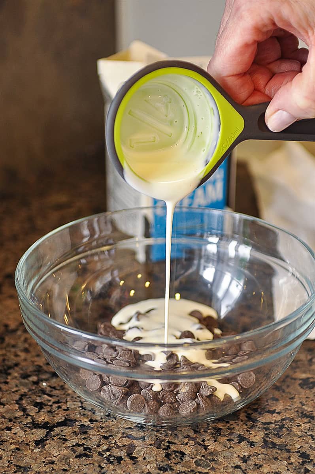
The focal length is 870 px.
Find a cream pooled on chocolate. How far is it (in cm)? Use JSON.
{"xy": [179, 322], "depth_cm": 52.2}
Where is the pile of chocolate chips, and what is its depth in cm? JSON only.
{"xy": [168, 391], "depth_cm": 44.7}
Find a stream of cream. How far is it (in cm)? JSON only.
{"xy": [168, 175], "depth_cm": 47.2}
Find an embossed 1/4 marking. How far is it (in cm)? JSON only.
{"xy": [151, 121], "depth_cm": 46.3}
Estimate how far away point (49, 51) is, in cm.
75.2
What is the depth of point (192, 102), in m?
0.46
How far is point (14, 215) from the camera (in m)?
0.71
